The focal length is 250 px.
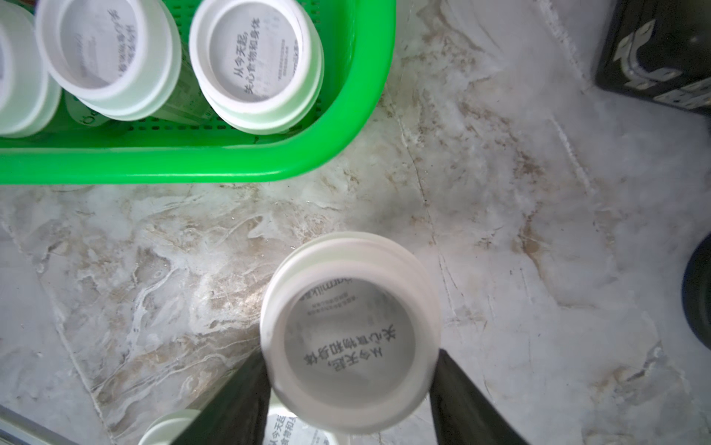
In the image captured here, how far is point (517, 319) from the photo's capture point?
211 millimetres

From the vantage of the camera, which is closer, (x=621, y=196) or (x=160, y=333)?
(x=621, y=196)

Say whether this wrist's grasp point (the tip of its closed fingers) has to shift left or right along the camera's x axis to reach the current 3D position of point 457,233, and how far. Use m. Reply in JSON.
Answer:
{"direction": "right", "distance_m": 0.090}

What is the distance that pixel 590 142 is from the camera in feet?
0.660

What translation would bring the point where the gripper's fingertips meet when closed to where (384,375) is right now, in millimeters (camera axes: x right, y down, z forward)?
(13, 5, 1)

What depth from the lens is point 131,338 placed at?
0.230 meters

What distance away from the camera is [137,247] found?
22.6cm

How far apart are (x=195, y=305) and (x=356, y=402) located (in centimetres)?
19.2

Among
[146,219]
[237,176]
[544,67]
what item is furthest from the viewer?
[146,219]

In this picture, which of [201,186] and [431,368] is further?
[201,186]

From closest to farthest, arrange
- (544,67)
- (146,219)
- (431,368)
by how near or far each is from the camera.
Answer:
(431,368), (544,67), (146,219)

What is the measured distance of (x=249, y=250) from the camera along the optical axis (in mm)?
220

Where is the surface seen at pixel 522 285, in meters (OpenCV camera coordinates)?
(0.145, 0.051, 0.209)

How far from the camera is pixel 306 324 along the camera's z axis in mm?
97

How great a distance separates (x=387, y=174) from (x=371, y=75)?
4.02 inches

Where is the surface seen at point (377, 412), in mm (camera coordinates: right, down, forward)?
(10, 66, 92)

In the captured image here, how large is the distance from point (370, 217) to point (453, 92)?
0.386 feet

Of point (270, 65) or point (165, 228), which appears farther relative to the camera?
point (165, 228)

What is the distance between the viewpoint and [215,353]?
226 mm

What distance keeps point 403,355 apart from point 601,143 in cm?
23.7

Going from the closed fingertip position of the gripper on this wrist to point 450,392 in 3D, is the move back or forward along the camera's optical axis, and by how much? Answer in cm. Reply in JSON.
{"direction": "back", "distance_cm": 1.9}

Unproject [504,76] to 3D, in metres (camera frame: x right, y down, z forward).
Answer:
(0.125, -0.109, 0.203)

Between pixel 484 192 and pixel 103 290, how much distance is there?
1.148 feet

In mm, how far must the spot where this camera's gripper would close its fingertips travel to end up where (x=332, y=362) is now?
11

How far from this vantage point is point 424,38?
0.204m

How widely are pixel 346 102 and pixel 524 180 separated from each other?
172 mm

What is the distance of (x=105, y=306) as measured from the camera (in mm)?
230
